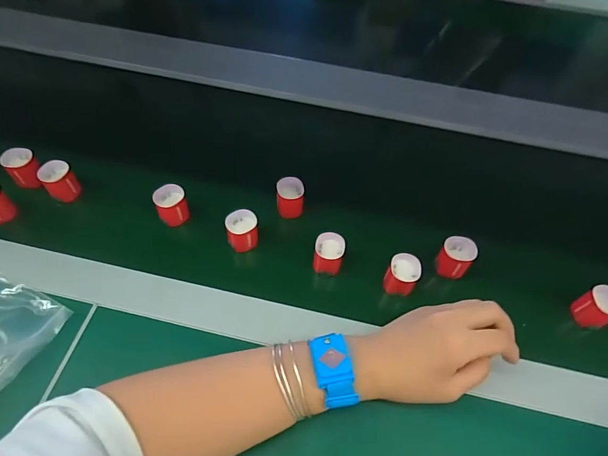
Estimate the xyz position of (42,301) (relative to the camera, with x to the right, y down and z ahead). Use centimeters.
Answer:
(-23.2, 6.5, 35.6)

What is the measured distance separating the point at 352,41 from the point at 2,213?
833 mm

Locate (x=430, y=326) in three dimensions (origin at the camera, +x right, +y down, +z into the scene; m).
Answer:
(0.093, 0.072, 0.293)

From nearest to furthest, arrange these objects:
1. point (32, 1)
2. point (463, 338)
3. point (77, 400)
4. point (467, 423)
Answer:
1. point (77, 400)
2. point (463, 338)
3. point (467, 423)
4. point (32, 1)

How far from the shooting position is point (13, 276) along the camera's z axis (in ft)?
1.218

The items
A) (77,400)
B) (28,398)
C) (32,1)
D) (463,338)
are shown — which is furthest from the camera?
(32,1)

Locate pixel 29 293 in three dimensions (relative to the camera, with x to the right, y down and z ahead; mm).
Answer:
(-247, 59, 361)

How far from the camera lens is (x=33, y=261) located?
37.7 cm

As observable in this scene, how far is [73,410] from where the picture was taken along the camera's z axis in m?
0.248

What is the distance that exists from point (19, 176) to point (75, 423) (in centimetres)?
30.6

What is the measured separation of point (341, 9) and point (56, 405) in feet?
3.127

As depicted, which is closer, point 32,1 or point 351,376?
point 351,376

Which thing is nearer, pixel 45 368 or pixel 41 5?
pixel 45 368

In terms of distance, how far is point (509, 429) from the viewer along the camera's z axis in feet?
1.181

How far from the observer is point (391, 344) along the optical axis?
29.7cm

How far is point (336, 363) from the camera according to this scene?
28.8cm

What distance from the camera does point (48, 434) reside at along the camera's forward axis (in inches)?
9.00

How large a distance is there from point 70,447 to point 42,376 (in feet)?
0.432

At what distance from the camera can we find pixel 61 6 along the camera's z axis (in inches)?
40.30

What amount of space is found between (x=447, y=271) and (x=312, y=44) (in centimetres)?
75.5

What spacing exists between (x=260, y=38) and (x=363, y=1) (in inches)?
10.03

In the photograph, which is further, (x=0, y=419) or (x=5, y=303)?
(x=5, y=303)

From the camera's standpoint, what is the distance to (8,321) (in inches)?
13.91
